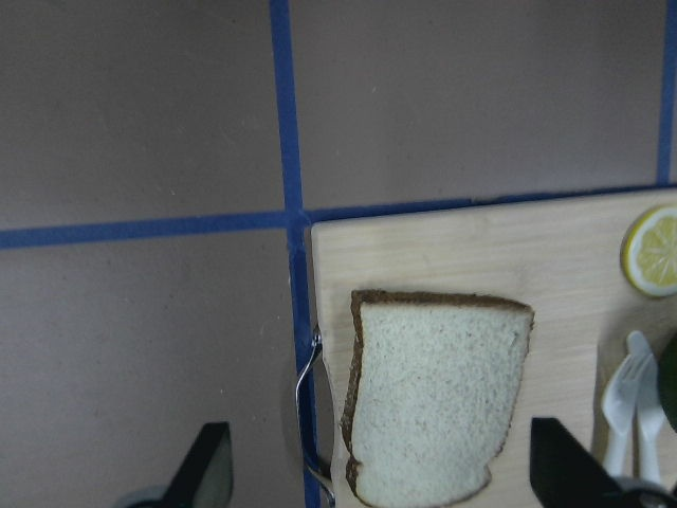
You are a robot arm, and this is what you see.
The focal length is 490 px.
Question: Sideways, where's the bread at (436, 369) compared to the fingertips (cm)?
Answer: 4.3 cm right

Question: Sideways, where's the wooden cutting board at (546, 254) compared to the fingertips (cm)?
Answer: 11.0 cm right

Question: What's the z-distance of the bread at (436, 369) from the camera (cm)?
Answer: 28.3 cm

